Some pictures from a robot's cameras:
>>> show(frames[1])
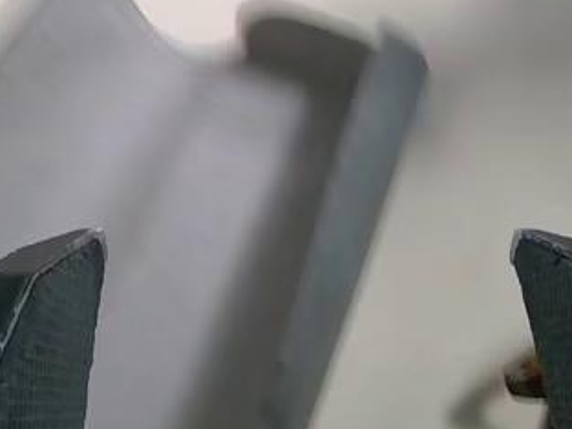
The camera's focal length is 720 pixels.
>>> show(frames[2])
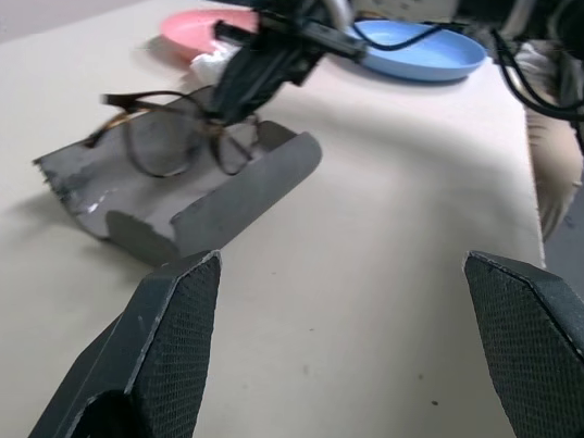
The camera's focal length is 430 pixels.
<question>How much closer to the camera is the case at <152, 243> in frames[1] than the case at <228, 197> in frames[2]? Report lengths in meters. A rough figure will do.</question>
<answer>0.05 m</answer>
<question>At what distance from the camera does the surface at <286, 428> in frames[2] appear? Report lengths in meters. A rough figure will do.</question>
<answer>~0.18 m</answer>
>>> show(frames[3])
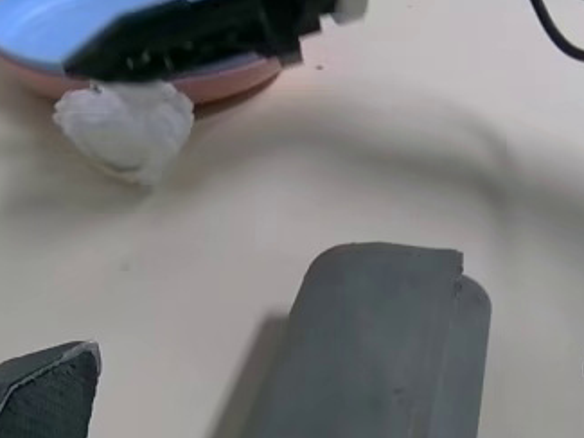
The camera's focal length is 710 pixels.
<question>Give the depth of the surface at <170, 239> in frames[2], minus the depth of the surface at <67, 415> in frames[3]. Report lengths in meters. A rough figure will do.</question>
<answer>0.14 m</answer>
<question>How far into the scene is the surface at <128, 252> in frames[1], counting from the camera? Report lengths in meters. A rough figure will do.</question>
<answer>~0.19 m</answer>
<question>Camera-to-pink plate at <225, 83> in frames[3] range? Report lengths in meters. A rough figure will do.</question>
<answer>~0.38 m</answer>
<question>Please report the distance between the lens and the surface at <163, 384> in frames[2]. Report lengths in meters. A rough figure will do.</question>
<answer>~0.07 m</answer>
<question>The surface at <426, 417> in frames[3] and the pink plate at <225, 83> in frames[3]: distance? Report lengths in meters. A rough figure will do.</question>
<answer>~0.25 m</answer>
